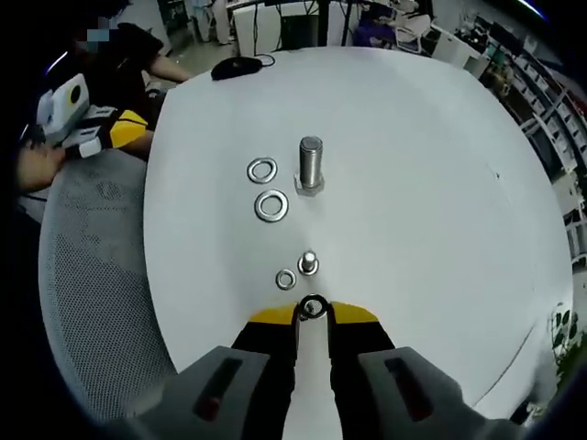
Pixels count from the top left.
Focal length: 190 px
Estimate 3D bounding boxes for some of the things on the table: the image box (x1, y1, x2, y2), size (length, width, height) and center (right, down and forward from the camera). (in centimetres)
large metal bolt: [294, 137, 324, 196]; [2.9, 2.2, 6.8]; [1.4, -4.6, 17.9] cm

